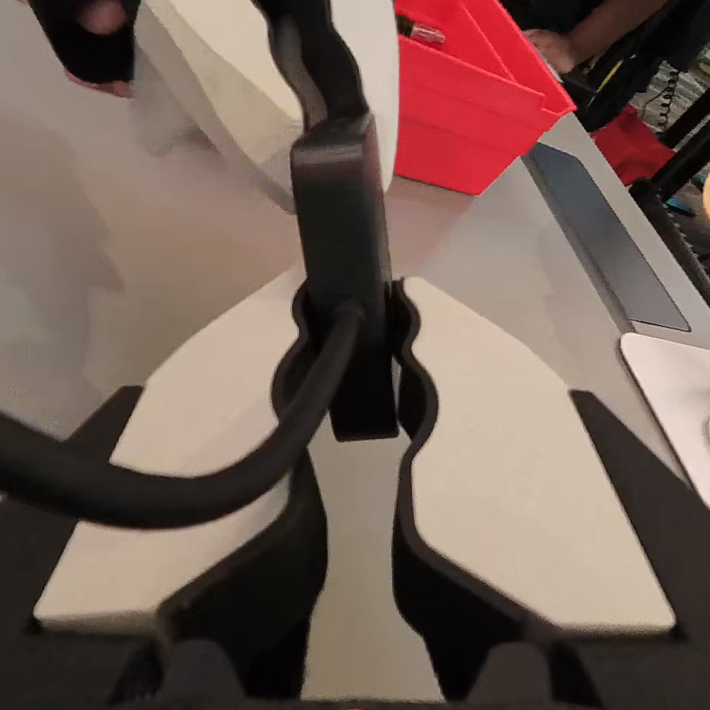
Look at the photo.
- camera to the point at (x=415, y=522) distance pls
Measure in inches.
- It's about 2.9 inches away.
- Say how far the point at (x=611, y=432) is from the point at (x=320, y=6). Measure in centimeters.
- About 13.0 centimeters.
